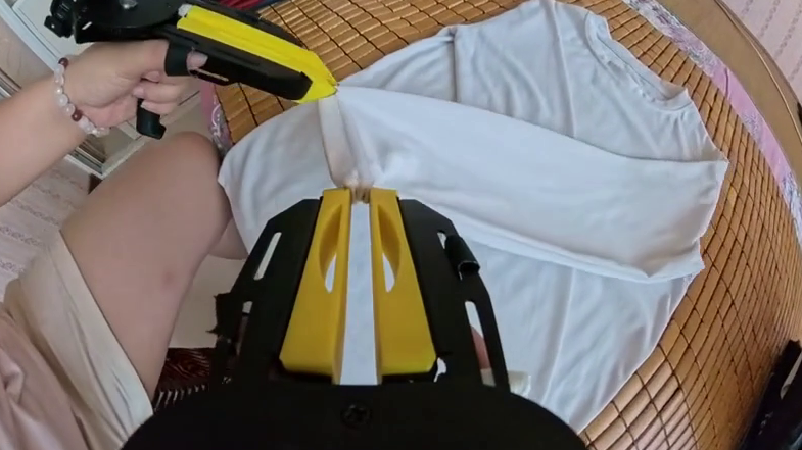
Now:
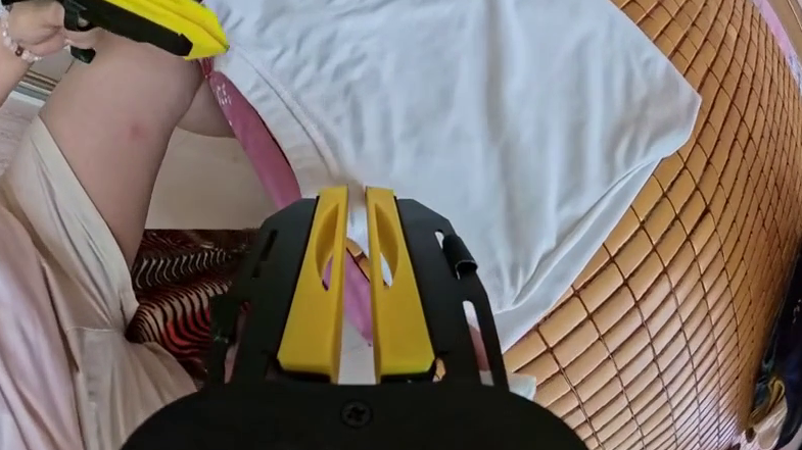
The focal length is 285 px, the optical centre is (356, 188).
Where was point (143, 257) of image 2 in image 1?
[160, 389]
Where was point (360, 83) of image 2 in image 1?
hidden
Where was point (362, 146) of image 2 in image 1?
hidden
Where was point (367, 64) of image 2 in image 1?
hidden
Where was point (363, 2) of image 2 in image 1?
hidden
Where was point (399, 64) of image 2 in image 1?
hidden
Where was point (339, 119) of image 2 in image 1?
hidden
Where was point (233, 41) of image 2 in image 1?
hidden
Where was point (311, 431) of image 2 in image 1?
on the gripper
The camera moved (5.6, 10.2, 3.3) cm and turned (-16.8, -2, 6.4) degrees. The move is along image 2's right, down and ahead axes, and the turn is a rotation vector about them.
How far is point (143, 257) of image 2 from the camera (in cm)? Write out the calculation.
Same point in image 1: (160, 389)
Lens distortion: too large to triangulate
Estimated depth ≈ 28.9 cm
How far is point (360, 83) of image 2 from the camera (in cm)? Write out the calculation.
Same point in image 1: hidden, so can't triangulate
Estimated depth ≈ 20.1 cm
